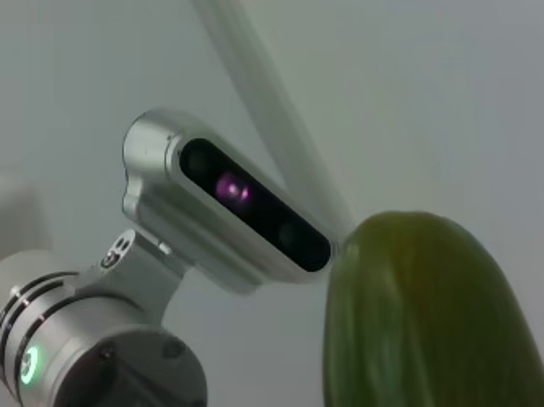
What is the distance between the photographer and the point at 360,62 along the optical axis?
0.93m

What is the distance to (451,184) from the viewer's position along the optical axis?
0.87m

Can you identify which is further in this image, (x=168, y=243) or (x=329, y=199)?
(x=329, y=199)

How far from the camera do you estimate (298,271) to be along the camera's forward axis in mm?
397

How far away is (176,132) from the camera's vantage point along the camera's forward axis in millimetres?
372

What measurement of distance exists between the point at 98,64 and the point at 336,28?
447mm

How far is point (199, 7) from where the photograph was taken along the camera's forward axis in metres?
1.26

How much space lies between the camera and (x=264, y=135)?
4.140 feet

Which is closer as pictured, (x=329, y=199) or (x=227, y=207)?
(x=227, y=207)

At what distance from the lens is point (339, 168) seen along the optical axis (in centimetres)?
112.4

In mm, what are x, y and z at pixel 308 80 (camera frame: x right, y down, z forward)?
(40, -135, 1076)

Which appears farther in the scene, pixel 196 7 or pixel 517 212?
pixel 196 7

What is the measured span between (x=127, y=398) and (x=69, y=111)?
1002 millimetres

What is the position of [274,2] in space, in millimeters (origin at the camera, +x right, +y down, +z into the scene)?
(3, -218, 1059)

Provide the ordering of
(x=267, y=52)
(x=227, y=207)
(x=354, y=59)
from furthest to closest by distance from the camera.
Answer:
(x=267, y=52)
(x=354, y=59)
(x=227, y=207)

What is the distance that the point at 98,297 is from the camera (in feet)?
1.25

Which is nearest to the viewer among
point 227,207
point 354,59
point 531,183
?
point 227,207

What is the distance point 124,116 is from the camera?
1284 mm

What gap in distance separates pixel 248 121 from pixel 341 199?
0.18m

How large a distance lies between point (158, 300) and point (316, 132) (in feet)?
2.49

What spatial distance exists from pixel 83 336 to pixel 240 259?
76mm

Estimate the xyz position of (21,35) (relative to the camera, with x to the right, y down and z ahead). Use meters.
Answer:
(-0.330, -0.223, 1.286)

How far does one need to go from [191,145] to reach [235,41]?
87.7cm
